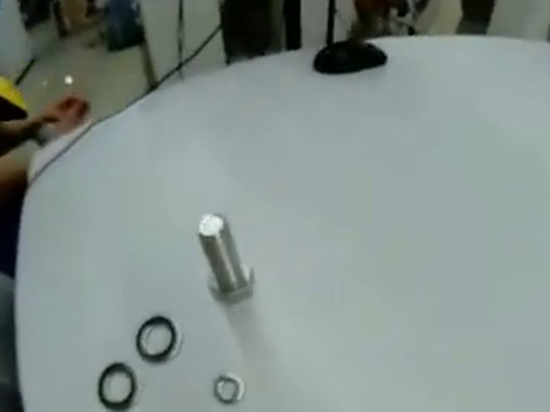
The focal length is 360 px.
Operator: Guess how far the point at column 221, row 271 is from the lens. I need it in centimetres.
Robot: 22.9 centimetres.
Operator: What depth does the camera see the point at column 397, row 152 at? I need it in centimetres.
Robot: 34.8 centimetres.
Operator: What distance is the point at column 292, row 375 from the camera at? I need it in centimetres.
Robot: 20.5 centimetres.
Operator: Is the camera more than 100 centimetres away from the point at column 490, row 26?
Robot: Yes.
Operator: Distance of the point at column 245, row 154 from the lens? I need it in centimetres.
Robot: 36.4 centimetres.
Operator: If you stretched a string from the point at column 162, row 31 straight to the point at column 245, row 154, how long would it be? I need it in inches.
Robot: 81.3 inches.
